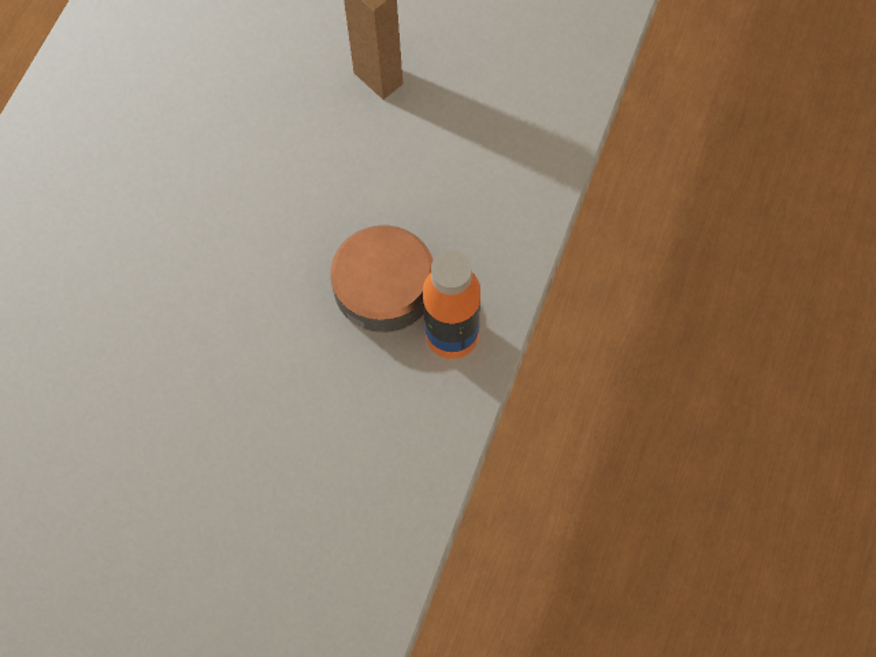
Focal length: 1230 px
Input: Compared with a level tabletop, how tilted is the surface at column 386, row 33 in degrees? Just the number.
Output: 90
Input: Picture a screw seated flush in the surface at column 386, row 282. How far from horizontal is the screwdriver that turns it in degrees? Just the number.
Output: 90
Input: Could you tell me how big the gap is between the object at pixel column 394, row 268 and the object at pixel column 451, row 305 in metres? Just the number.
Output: 0.006
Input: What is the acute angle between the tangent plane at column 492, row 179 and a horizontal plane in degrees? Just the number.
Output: 0
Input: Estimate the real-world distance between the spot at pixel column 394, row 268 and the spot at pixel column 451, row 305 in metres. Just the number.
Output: 0.098
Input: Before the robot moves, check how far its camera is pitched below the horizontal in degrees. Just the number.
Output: 67
